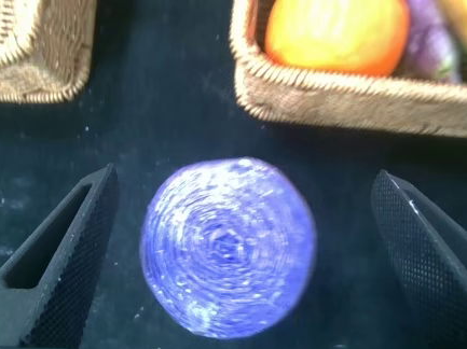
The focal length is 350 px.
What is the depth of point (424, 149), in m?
0.228
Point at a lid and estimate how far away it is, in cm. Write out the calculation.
Pixel: (227, 247)
Edges: (221, 159), (234, 338)
Span in pixels = sqrt((234 - 221)^2 + (338 - 159)^2) = 179 px
Physical span ≈ 6.2 cm
Depth = focal length * physical span / span in pixels = 350 * 6.2 / 179 = 12.1 cm
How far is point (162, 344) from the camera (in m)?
0.231
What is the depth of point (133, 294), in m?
0.234
